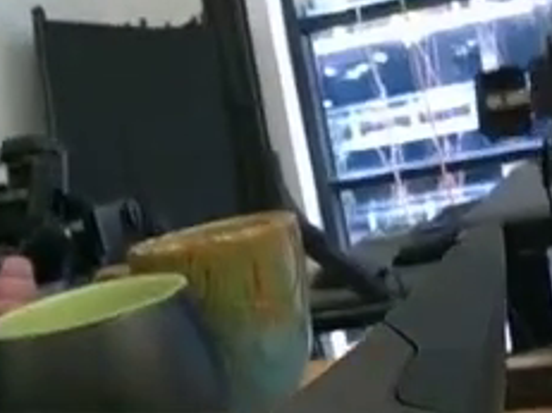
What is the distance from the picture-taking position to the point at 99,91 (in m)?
3.619

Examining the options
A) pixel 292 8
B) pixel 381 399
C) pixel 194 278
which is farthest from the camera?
pixel 292 8

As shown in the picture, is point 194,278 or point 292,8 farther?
point 292,8

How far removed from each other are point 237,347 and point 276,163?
0.386 meters

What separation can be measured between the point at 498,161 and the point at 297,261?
11.999 ft

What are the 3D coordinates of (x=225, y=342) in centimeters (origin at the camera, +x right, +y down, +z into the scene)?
(-2.5, 7.6, 46.8)

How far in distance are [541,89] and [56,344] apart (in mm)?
408

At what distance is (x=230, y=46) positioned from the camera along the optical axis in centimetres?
81.7

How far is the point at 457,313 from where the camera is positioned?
0.247ft

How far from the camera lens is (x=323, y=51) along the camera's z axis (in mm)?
4210

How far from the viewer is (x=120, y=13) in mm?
4050

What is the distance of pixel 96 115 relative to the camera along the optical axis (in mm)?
3578

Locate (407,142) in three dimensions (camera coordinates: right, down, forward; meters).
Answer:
(0.699, -0.340, 4.111)

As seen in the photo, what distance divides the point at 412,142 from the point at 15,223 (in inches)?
137.16

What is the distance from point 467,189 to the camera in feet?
13.236

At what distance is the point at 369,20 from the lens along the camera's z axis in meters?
4.093

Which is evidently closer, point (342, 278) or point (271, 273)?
point (271, 273)

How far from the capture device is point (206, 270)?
0.463 metres

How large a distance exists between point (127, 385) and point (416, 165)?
3.862 m

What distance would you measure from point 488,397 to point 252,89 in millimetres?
762

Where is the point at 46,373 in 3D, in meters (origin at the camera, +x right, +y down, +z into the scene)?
(-0.085, 0.064, 0.342)

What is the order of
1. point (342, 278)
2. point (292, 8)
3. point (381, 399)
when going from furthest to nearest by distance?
point (292, 8)
point (342, 278)
point (381, 399)
